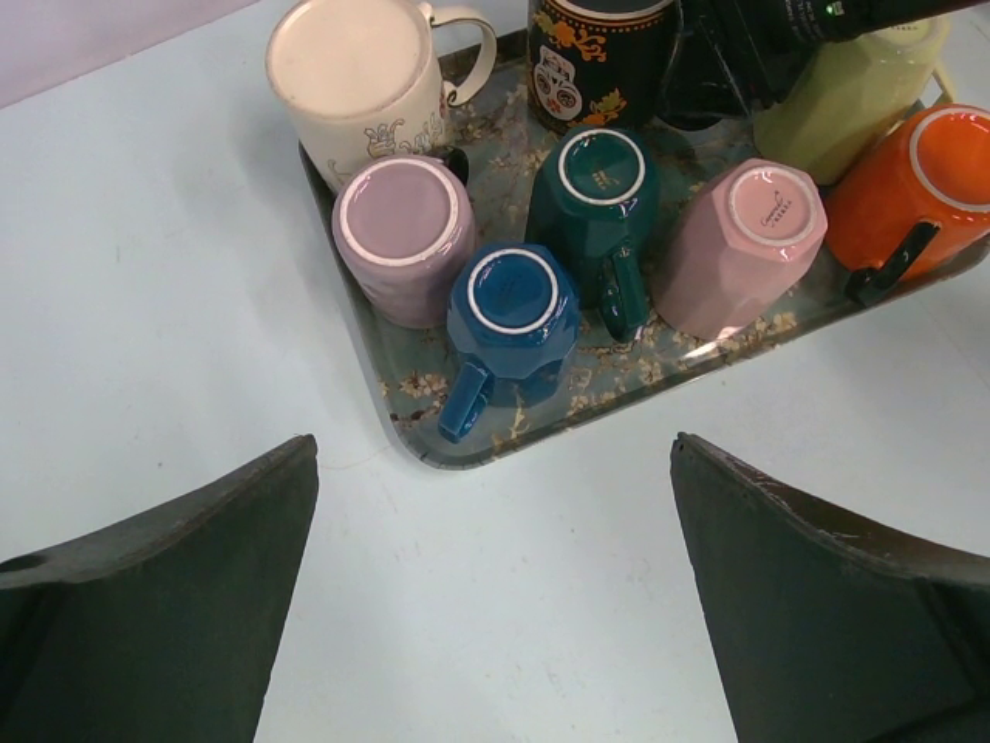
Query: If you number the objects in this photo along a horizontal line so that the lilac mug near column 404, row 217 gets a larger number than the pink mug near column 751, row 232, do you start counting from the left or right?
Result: right
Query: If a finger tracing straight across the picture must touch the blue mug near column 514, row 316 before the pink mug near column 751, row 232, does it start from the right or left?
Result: left
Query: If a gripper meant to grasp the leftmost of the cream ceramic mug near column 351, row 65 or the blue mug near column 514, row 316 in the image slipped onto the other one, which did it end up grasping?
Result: the blue mug
